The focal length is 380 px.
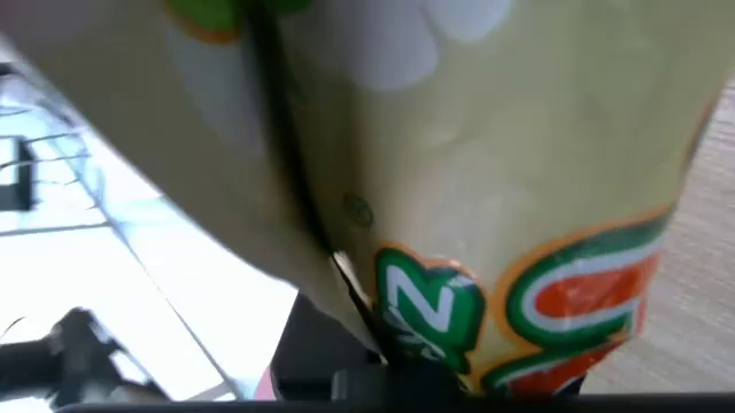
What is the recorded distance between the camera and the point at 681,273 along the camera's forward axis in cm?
21.8

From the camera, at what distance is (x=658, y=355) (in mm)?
227

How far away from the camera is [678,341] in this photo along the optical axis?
22.0 centimetres

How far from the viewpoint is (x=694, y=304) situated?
0.215 metres

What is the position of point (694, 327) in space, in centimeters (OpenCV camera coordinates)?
(18.8, 7.0, 21.6)

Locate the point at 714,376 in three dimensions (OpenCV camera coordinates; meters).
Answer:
(0.196, 0.097, 0.212)

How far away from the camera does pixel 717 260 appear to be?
20.9 cm

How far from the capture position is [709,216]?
21.0 cm

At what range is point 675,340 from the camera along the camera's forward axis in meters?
0.221

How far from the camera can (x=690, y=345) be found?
21.7 cm

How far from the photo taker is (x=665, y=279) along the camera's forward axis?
0.730ft
